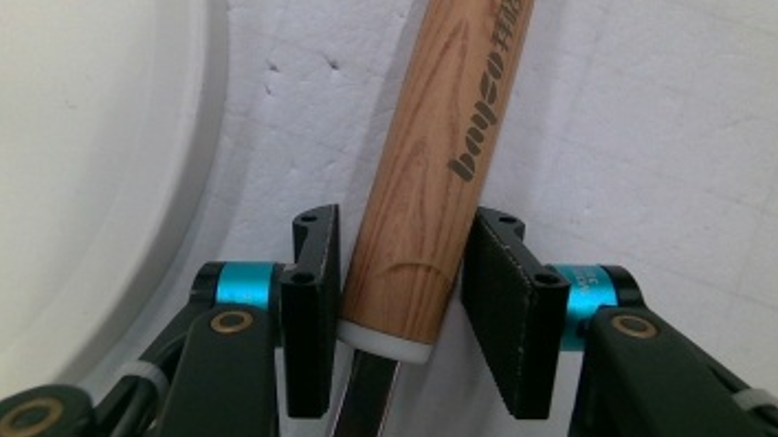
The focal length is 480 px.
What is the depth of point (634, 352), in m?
0.06
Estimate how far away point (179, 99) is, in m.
0.10
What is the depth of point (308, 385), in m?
0.07
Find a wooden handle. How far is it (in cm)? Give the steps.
Location: (473, 31)
Opposite edges: (389, 137), (486, 165)
Size in pixels = √((486 - 389)² + (165 - 137)²) = 101 px
Actual size ≈ 1.9 cm
Depth = focal length · actual size / size in pixels = 480 · 1.9 / 101 = 9.0 cm
